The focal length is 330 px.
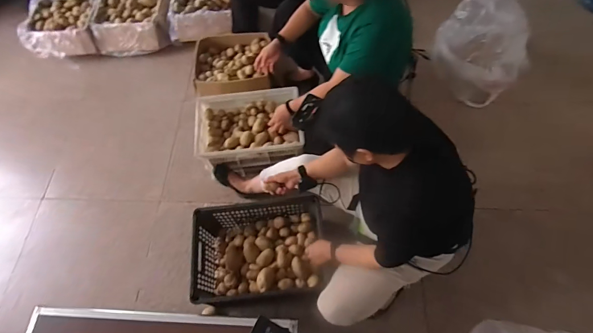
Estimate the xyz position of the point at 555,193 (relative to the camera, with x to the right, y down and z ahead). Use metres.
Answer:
(1.303, 0.136, 1.652)

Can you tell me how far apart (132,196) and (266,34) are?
1.057 metres

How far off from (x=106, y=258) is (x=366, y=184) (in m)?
1.298

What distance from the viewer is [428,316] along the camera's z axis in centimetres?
128.0

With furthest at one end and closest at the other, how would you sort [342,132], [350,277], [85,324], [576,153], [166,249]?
[576,153] → [166,249] → [85,324] → [350,277] → [342,132]

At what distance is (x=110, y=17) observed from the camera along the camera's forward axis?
1800mm

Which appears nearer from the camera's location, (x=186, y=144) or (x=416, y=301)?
(x=416, y=301)

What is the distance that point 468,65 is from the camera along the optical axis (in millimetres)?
1788

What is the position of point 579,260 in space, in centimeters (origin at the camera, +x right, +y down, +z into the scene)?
(128.7, 42.9, 149.7)

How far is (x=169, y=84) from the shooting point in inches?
72.24

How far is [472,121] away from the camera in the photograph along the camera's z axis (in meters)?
1.847

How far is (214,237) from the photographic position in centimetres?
136.4

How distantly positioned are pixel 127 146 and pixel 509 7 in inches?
84.15

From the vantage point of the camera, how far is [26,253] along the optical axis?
1.513 metres

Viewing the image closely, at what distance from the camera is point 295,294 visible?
121.8 cm

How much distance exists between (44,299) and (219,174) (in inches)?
38.05

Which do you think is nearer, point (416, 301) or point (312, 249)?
point (312, 249)

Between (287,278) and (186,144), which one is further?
(186,144)

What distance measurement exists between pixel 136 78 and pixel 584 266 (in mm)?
2426

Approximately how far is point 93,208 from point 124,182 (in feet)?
0.613

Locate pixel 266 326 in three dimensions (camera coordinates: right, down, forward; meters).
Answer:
(-0.100, 0.524, 1.074)

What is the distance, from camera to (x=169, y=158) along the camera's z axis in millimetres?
1666

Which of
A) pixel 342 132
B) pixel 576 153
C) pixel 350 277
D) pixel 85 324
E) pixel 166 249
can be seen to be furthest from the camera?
pixel 576 153
